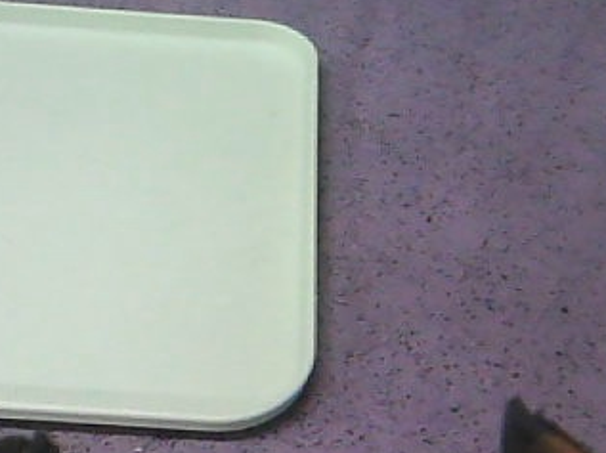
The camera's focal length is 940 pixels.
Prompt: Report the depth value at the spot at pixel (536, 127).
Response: 472 mm from the camera.

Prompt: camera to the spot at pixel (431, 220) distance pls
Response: Its depth is about 414 mm.

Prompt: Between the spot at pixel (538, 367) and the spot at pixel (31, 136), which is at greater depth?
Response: That's the spot at pixel (31, 136).

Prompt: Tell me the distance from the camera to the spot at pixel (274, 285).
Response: It's about 373 mm away.

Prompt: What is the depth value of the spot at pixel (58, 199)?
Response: Approximately 400 mm.

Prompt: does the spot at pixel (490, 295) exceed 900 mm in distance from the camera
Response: Nope

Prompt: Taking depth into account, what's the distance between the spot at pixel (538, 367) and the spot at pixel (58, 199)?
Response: Estimated: 208 mm.

